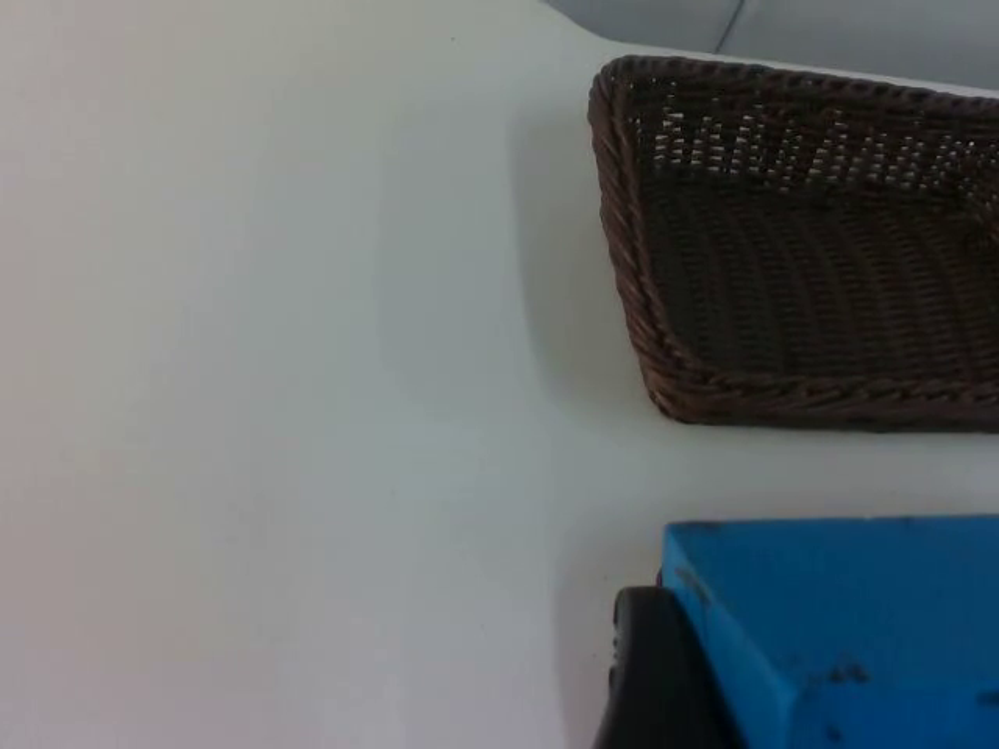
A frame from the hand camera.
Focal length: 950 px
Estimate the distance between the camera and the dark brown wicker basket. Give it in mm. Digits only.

502

